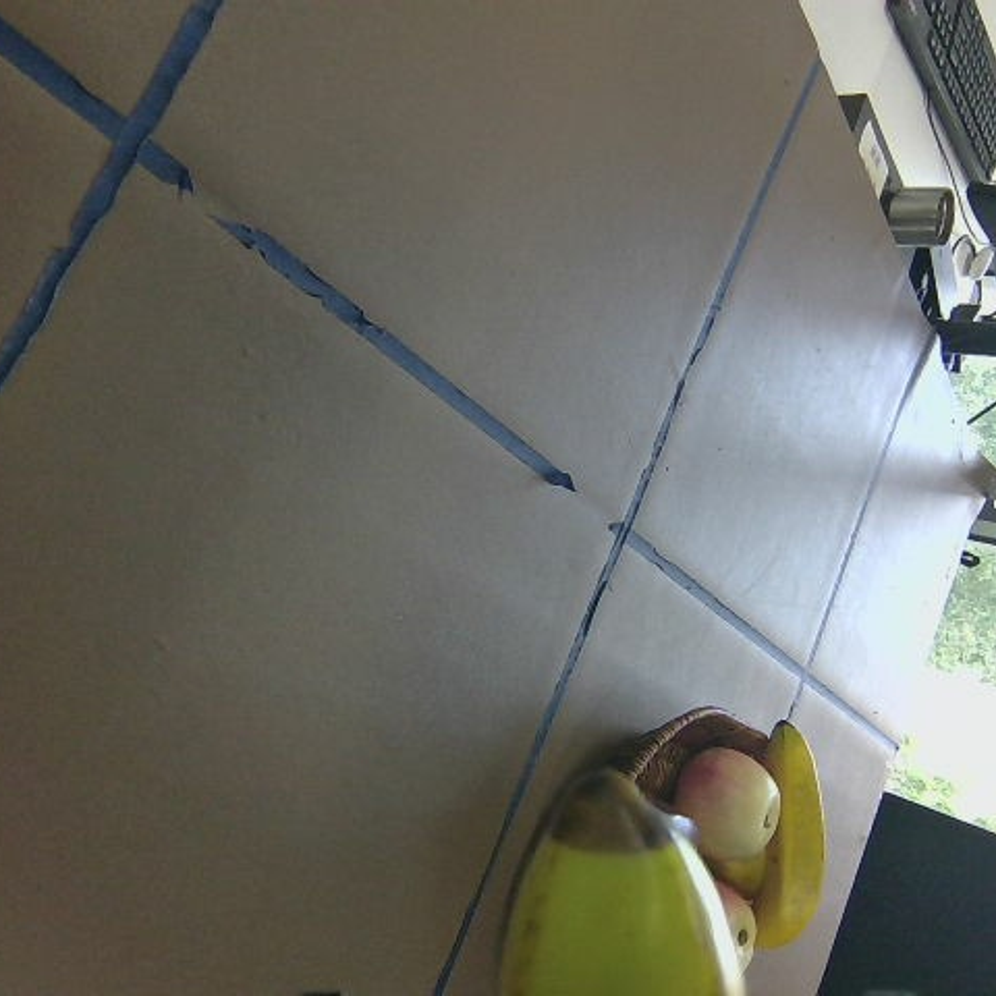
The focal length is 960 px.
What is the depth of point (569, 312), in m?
0.555
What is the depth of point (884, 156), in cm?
95.1
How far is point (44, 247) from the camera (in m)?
0.329
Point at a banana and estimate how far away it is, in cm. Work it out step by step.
Position in the image: (795, 851)
Opposite edges: (787, 942), (797, 730)
Span in pixels = √((797 - 787)² + (942 - 730)²) = 212 px
True span ≈ 16.5 cm
Distance = focal length × true span / span in pixels = 960 × 16.5 / 212 = 74.7 cm
